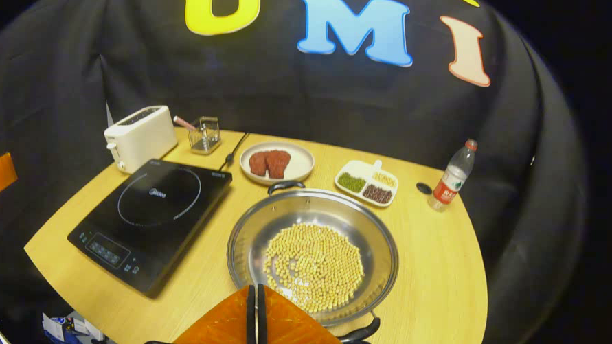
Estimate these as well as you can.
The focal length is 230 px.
Which sits further from the lens, the point at 227,235 or the point at 377,127?
(A) the point at 377,127
(B) the point at 227,235
Answer:
A
How far off is the pot at 313,255 from whoever took this picture?
(A) 26.6 centimetres
(B) 38.6 centimetres
Answer:
B
How far is the point at 126,101 from where the picture was taken?
(A) 30.4 centimetres
(B) 65.9 centimetres
(C) 14.0 centimetres
(D) 6.5 centimetres
Answer:
B
What's the z-distance of the point at 301,40 from the camera?
(A) 88.1 centimetres
(B) 57.4 centimetres
(C) 37.5 centimetres
(D) 24.4 centimetres
Answer:
B
Camera-to-point at 319,274 range?
(A) 16.9 centimetres
(B) 35.1 centimetres
Answer:
B
How far is the point at 103,242 from where the picture was taken?
(A) 13.6 centimetres
(B) 24.8 centimetres
(C) 45.2 centimetres
Answer:
B
